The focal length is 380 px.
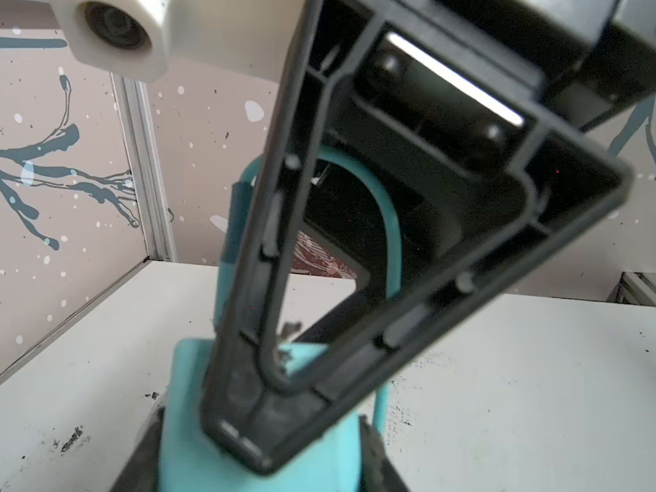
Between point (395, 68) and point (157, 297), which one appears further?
point (157, 297)

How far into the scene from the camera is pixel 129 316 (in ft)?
1.666

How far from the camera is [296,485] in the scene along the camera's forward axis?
7.6 cm

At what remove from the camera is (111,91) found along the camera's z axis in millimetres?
582

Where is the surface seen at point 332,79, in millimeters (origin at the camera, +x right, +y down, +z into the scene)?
(0, -29, 70)

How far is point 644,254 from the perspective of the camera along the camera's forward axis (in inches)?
23.24

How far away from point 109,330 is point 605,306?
615 millimetres

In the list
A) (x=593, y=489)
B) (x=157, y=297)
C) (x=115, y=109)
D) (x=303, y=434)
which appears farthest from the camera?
(x=115, y=109)

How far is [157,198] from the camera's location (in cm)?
68.0

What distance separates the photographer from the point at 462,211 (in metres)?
0.086

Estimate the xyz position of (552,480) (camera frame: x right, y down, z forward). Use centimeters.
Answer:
(15.9, 16.0, 33.4)

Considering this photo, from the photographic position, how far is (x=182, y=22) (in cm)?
10.6

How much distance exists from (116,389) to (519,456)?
14.79 inches

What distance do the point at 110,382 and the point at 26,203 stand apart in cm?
26.2

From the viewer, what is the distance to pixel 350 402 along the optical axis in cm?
6.9

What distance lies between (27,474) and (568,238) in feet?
1.378

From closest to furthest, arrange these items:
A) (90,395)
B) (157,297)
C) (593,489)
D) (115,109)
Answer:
1. (593,489)
2. (90,395)
3. (157,297)
4. (115,109)

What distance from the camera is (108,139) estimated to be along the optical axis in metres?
0.588

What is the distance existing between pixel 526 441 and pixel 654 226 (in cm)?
36.6

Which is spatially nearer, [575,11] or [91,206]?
[575,11]

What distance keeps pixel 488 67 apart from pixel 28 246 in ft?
1.919

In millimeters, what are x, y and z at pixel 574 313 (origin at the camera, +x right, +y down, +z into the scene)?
(278, 71, 519)
